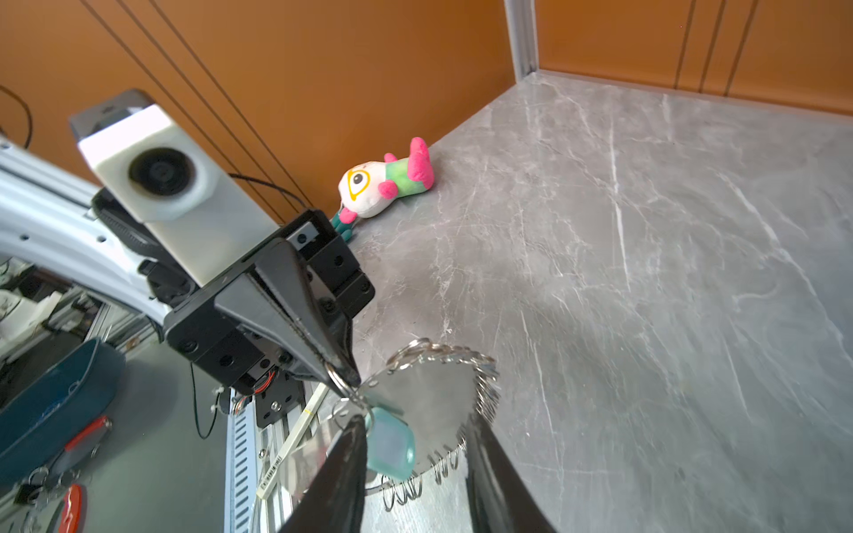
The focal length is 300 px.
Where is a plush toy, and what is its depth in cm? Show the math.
Location: (374, 182)
Opposite edges: (342, 202), (429, 159)
Size in the image = sqrt((429 - 342)^2 + (202 - 159)^2) = 97 px
Physical size ≈ 17.7 cm
Depth = focal length * physical size / size in the image = 300 * 17.7 / 97 = 54.7 cm
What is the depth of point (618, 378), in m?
0.282
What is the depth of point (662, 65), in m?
0.514
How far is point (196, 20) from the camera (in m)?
0.473
